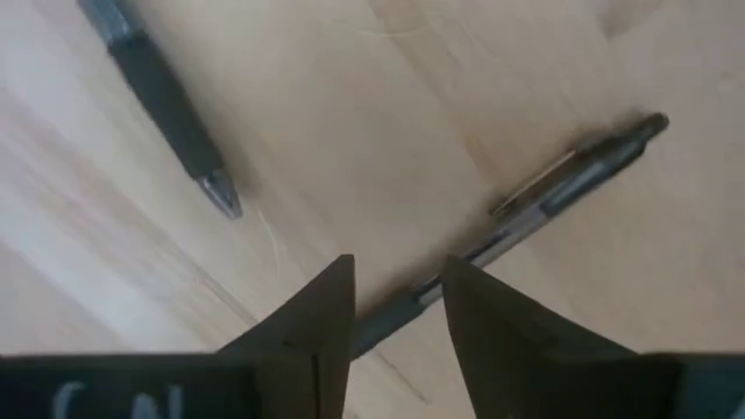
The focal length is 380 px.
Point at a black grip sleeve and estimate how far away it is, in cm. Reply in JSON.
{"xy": [143, 65], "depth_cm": 10.3}
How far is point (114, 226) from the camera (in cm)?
12.7
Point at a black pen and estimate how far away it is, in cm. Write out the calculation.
Pixel: (156, 87)
Edge pixels: (149, 115), (184, 92)
Size in pixels = √((184 - 149)² + (115 - 92)²) = 42 px
Real size ≈ 1.2 cm
Depth = focal length × real size / size in pixels = 380 × 1.2 / 42 = 10.9 cm
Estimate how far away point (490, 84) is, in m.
0.107
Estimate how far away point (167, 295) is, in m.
0.137
